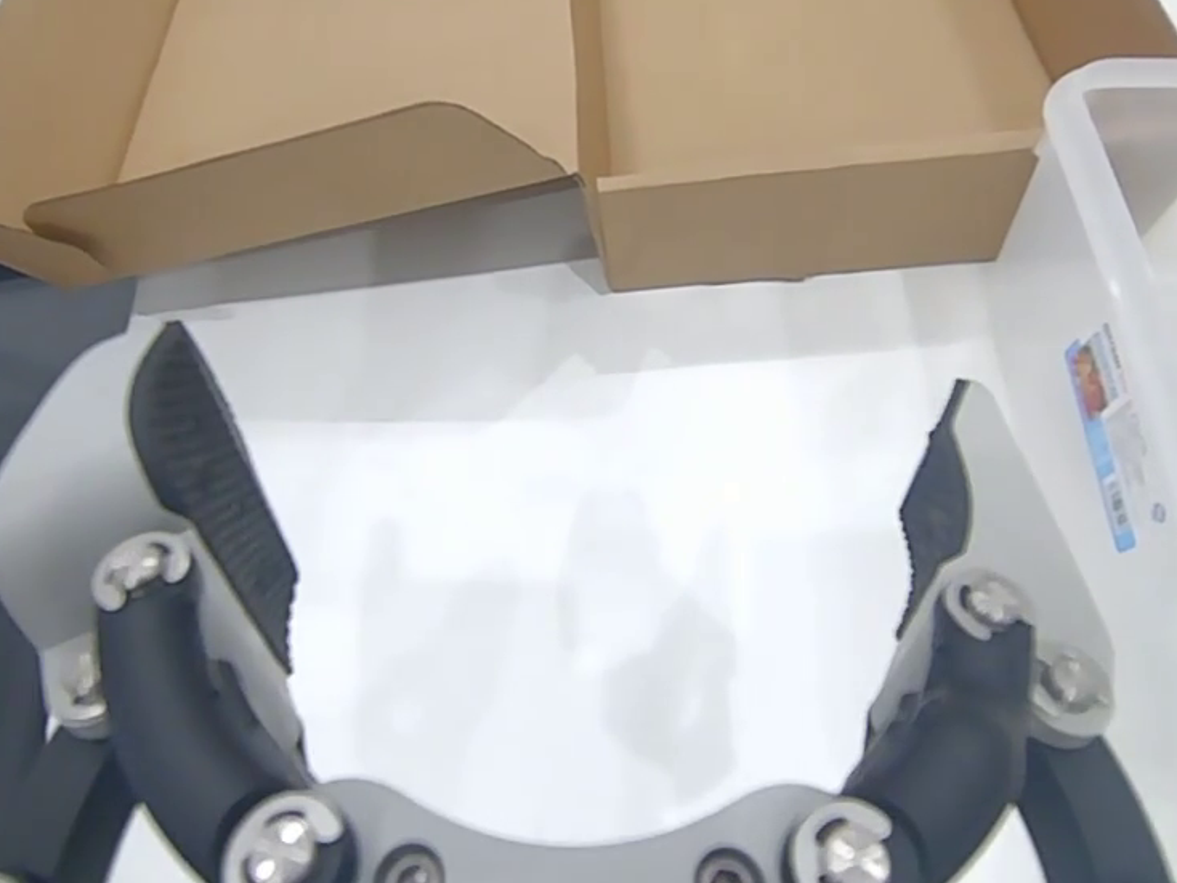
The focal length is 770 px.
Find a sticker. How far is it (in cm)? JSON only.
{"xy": [1118, 451], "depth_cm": 19.1}
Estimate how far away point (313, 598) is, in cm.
26.1
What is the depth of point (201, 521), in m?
0.097
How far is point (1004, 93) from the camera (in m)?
0.318
